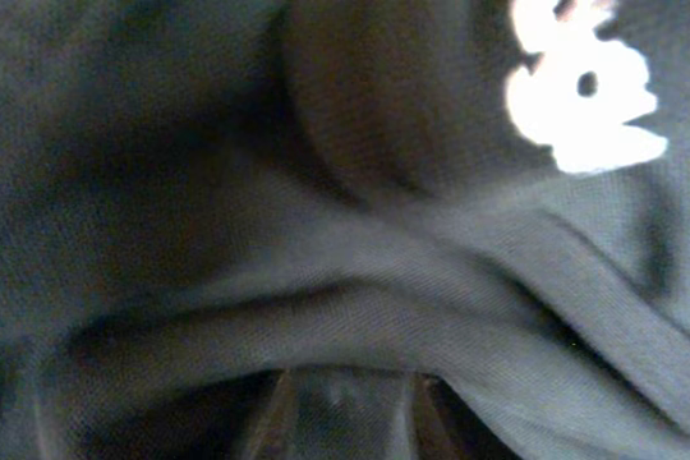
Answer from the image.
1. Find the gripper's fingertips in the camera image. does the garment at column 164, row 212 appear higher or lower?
Higher.
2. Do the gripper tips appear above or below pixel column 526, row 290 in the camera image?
Below.
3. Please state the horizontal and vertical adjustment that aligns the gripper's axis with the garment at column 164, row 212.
Left 1.6in; up 1.4in.
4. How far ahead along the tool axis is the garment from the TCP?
0.5in.
